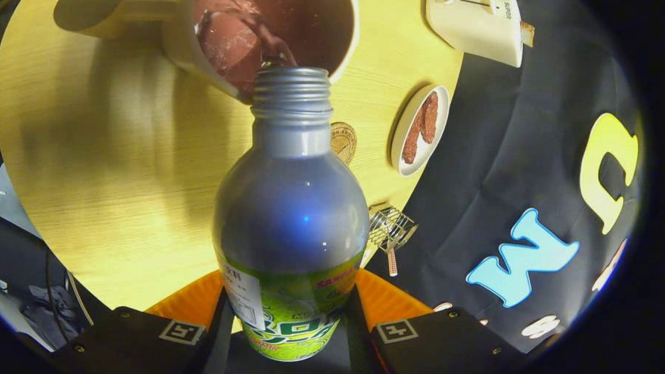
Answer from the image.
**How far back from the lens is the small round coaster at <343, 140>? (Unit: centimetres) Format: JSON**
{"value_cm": 30.3}

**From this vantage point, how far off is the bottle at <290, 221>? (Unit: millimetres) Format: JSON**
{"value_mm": 73}

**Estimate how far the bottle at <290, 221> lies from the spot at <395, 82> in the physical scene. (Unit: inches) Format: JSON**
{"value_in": 12.5}

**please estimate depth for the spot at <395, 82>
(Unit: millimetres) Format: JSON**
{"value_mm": 310}

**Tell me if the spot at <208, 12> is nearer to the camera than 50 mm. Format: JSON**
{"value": false}

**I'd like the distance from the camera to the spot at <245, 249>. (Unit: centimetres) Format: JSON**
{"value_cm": 7.5}

